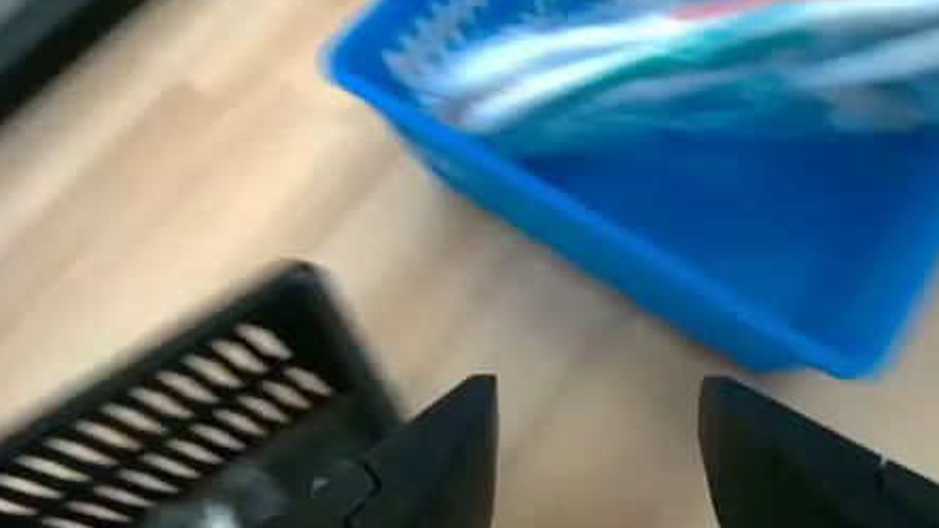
forward gap from the fingertips along the gripper's axis to the blue bin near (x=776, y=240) (cm): 10
the blue bin left/right from fingers (cm; count right as positive): 6
